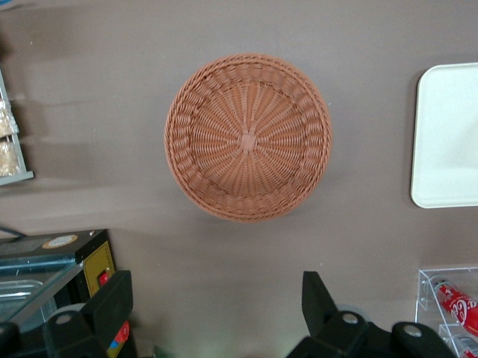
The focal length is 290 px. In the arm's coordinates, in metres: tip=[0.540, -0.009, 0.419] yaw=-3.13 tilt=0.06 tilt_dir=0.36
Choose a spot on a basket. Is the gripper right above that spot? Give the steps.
Basket: at (248, 133)
Spot straight below the gripper: (244, 171)
Offset right in the picture ~ 0.008 m
Offset up in the picture ~ 0.072 m
Picture right, in the arm's axes = (cos(yaw), sin(yaw)) = (cos(-3.13), sin(-3.13)) = (-1.000, -0.012)
Picture up, in the arm's axes = (-sin(yaw), cos(yaw)) = (0.012, -1.000)
Move = offset right * picture right + offset up * picture up = 0.008 * (-1.000, -0.012) + 0.072 * (0.012, -1.000) = (-0.007, -0.072) m
New position = tip + move = (0.540, -0.009) + (-0.007, -0.072) = (0.533, -0.081) m
Distance to move = sqrt((-0.007)**2 + (-0.072)**2) = 0.072 m
Lined up (within 0.02 m)? 0.072 >= 0.02, so no
